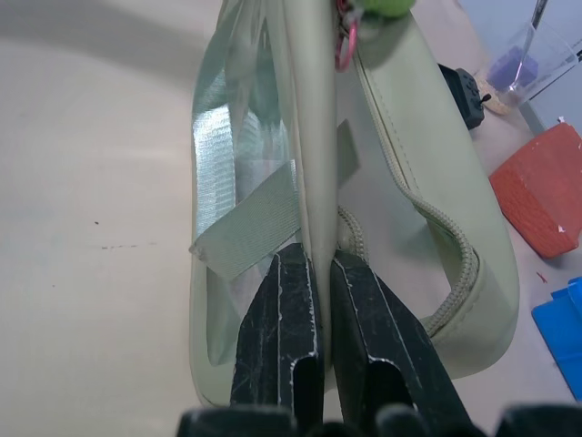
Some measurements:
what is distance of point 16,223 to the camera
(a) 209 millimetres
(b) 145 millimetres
a
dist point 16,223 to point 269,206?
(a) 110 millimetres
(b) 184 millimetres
b
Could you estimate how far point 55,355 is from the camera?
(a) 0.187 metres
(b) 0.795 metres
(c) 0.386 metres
a
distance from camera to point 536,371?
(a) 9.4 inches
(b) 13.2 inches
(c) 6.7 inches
b
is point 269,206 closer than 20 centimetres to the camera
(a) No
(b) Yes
b
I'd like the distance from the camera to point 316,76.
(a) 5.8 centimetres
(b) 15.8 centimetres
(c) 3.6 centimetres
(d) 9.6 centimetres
d
